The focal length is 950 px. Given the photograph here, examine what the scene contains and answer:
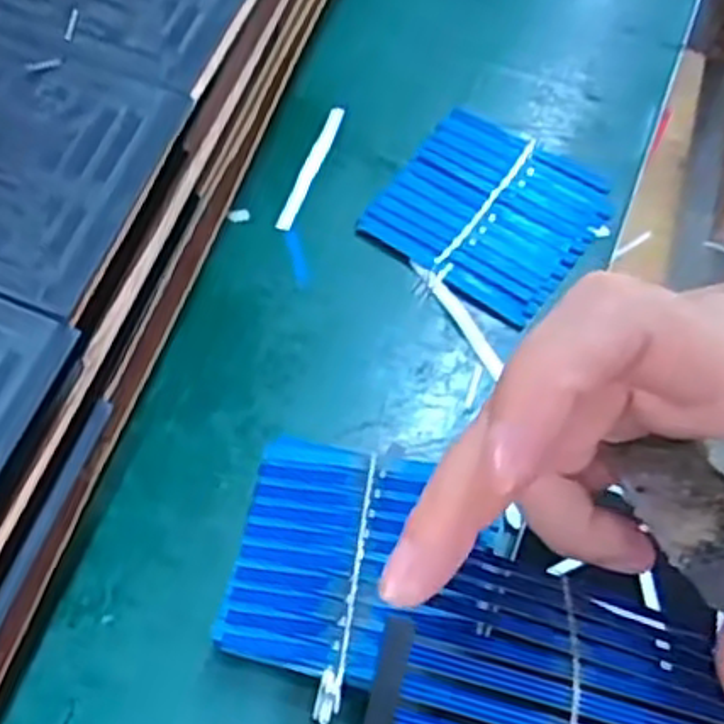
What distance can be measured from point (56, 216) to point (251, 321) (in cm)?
10.3

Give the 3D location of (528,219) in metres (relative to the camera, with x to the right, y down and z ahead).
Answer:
(0.061, -0.052, 0.375)

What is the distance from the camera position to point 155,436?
12.33 inches

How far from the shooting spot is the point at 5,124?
0.265 m

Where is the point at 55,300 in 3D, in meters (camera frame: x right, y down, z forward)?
(-0.079, -0.015, 0.240)

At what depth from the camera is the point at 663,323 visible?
0.177 metres

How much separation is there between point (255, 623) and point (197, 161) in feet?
0.472

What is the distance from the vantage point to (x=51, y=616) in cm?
27.9

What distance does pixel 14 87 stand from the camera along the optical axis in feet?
0.891

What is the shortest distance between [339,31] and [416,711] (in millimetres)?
298

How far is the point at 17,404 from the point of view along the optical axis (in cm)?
22.8

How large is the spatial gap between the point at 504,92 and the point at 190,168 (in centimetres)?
16.1

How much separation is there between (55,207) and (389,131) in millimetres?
175

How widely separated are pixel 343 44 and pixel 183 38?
133 mm

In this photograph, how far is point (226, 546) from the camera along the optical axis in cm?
29.8

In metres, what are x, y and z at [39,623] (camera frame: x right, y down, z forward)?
(-0.099, 0.080, 0.277)

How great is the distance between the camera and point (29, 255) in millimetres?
246

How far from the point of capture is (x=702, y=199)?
5.006 feet
